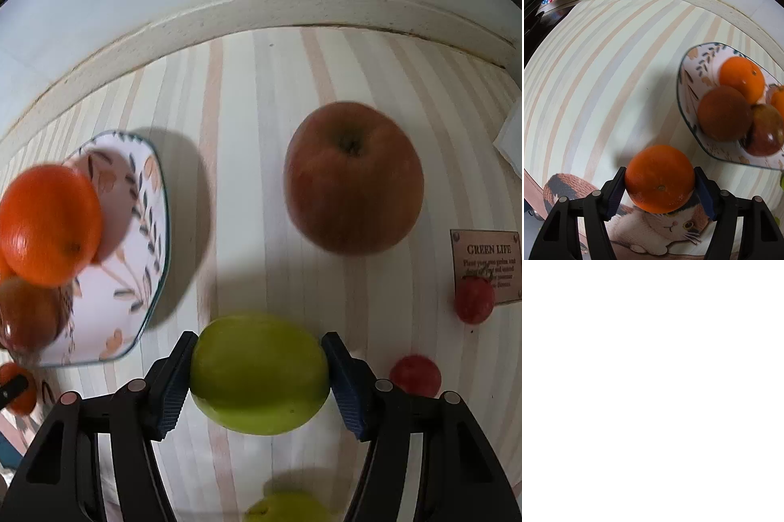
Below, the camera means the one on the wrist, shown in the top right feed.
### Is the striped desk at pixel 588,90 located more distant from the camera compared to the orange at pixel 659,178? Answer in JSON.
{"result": true}

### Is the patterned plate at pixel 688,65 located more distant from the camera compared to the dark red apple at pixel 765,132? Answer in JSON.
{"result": true}

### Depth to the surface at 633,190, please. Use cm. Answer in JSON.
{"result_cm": 8.9}

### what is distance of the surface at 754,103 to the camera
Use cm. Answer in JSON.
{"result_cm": 10.4}

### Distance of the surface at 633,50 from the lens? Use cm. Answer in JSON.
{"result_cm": 14.6}

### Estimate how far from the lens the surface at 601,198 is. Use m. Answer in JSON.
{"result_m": 0.066}

